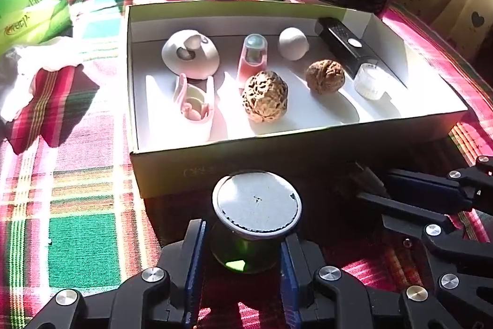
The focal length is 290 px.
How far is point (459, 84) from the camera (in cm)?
28.5
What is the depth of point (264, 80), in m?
0.161
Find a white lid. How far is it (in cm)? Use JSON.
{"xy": [258, 205], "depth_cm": 10.6}
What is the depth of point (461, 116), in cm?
18.3
